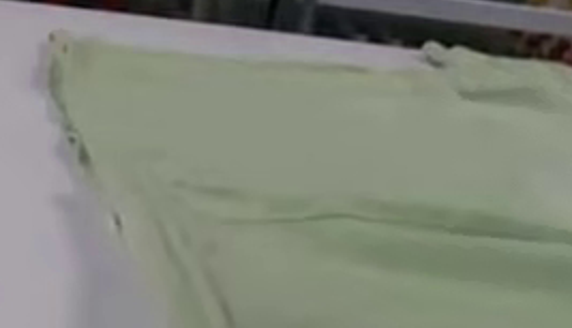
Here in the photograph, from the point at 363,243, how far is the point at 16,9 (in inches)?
12.37

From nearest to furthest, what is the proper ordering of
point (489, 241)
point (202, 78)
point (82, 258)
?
point (82, 258)
point (489, 241)
point (202, 78)

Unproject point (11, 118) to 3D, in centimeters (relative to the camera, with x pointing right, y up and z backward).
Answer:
(-14.2, 2.4, -35.3)

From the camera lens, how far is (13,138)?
33.6 cm

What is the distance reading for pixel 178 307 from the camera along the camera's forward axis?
0.254m

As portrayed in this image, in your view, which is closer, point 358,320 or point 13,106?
point 358,320

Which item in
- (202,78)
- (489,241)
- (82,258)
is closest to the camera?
(82,258)

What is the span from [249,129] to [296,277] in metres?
0.129

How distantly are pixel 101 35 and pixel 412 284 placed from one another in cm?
28.8

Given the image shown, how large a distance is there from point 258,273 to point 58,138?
5.24 inches

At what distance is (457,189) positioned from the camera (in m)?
0.412

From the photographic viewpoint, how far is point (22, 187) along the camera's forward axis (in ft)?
0.990

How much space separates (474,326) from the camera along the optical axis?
0.970 feet

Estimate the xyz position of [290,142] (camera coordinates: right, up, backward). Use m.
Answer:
(0.001, 0.011, -0.402)

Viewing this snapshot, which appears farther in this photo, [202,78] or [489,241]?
[202,78]

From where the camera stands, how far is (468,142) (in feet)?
1.567

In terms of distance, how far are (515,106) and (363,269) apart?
11.81 inches

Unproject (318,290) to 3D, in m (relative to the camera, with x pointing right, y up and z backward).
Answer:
(0.012, -0.051, -0.288)

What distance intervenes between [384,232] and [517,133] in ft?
0.721

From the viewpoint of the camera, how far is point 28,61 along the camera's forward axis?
0.421m

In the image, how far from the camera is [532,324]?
0.309 meters

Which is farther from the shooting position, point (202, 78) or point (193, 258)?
point (202, 78)

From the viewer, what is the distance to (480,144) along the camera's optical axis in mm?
480
